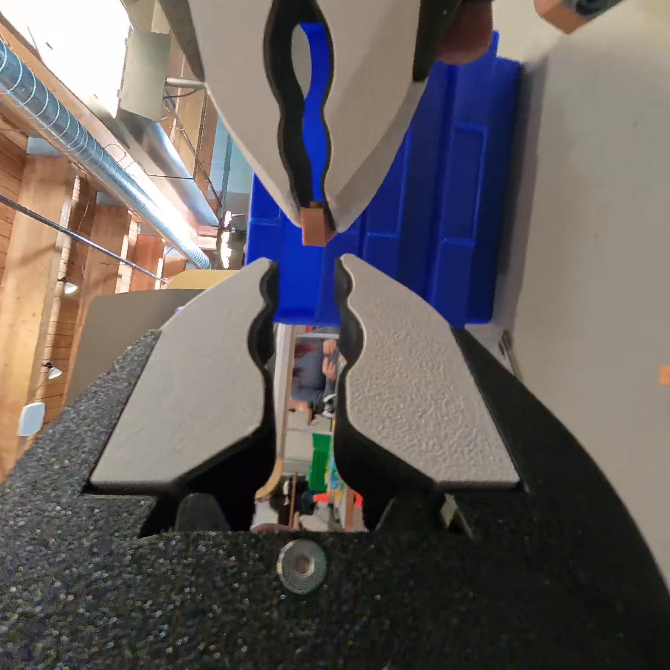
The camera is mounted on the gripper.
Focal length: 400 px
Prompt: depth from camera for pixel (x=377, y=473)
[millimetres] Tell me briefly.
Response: Looks like 73 mm.

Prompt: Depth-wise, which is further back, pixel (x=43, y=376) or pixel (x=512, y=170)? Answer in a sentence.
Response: Pixel (x=43, y=376) is deeper.

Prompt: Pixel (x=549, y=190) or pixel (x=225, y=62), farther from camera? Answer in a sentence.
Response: Pixel (x=549, y=190) is further.

